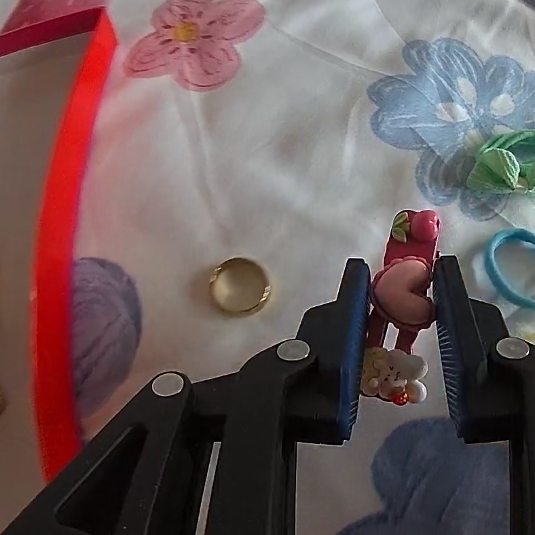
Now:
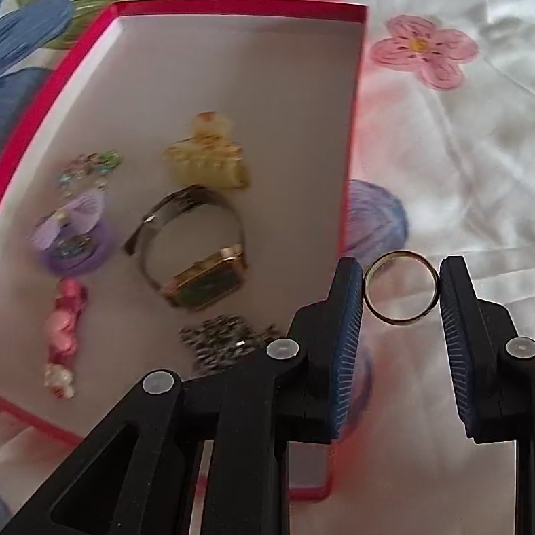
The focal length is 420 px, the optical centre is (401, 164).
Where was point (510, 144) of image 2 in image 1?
[295, 154]
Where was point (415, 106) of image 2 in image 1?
[166, 125]
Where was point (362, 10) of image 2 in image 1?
[99, 13]
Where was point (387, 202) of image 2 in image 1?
[118, 286]
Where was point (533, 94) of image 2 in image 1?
[344, 62]
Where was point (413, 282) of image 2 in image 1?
hidden
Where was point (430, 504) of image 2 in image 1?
out of view
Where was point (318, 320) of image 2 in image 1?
on the gripper
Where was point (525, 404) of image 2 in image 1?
on the gripper
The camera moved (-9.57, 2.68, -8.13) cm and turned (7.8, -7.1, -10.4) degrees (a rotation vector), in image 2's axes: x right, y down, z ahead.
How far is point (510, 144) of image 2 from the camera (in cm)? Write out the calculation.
Match in image 1: (295, 154)
Lens distortion: small
Corrected for the turn = (295, 154) rotated by (-7.8, 7.1, 10.4) degrees = (347, 197)
Shift in x = 347 − 510 = -163 px
Pixels from centre = 347 − 401 = -54 px
Depth = (focal length × move right − pixels from centre × move ahead) / shift = (420 × (-9.57) − (-54) × (-8.13)) / (-163) = (-4019.4 − 439.02) / (-163) = -4458.42 / (-163) = 27.4 cm
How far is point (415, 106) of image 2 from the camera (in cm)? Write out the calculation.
Match in image 1: (166, 125)
Lens distortion: too large to triangulate
Estimated depth ≈ 27.1 cm
